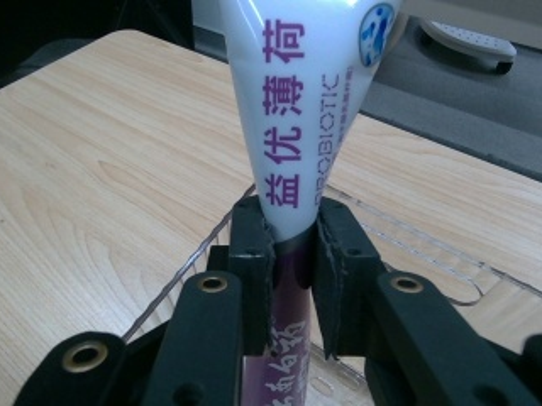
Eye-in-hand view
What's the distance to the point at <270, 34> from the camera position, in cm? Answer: Its depth is about 6.8 cm.
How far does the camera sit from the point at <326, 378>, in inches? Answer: That's 7.8 in.
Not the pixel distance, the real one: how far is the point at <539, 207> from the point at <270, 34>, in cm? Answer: About 30.3 cm, straight-line.
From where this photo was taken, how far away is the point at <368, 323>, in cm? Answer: The point at <368, 323> sits about 7.7 cm away.
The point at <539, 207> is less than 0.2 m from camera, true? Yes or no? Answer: No
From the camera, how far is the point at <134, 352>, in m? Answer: It's about 0.063 m away.
